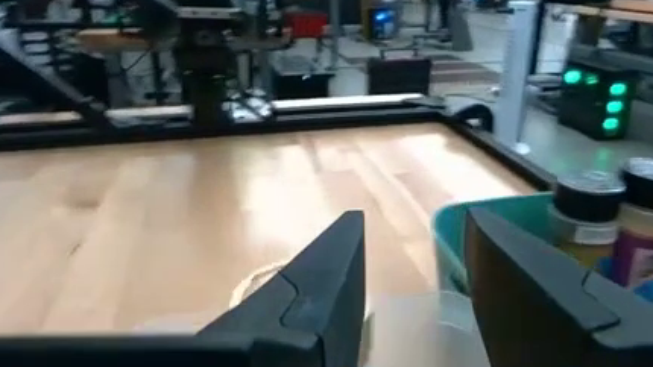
[request] Is the spot at pixel (359,134) set back farther from the camera than the spot at pixel (217,193)? Answer yes or no.
[reply] Yes
[request] Is the spot at pixel (570,69) set back farther from the camera than the spot at pixel (240,252)? Answer yes or no.
[reply] Yes
[request] Is the spot at pixel (248,220) set back farther from the camera than the spot at pixel (163,179)? Answer yes or no.
[reply] No
[request] Range to the spot at pixel (325,159)? Tell me briefly.
[reply] 73.8 cm or so.
